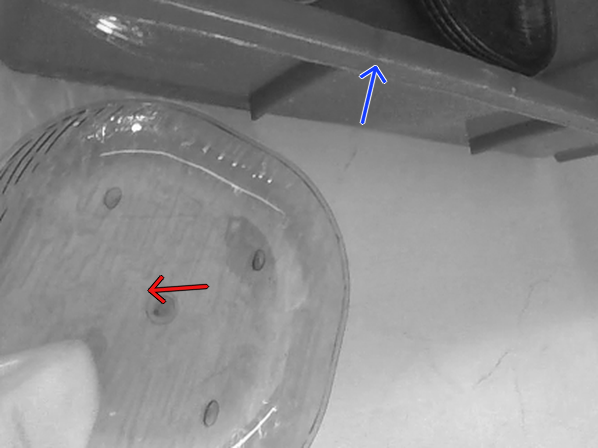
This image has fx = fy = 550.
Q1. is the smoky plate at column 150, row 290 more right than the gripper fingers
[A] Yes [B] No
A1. [B] No

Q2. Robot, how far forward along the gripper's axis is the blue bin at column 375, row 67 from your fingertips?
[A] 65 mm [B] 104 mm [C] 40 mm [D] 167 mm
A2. [B] 104 mm

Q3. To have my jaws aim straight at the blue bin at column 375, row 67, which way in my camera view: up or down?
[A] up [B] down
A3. [A] up

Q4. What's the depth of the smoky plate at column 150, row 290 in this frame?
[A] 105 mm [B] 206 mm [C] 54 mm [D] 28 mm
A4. [B] 206 mm

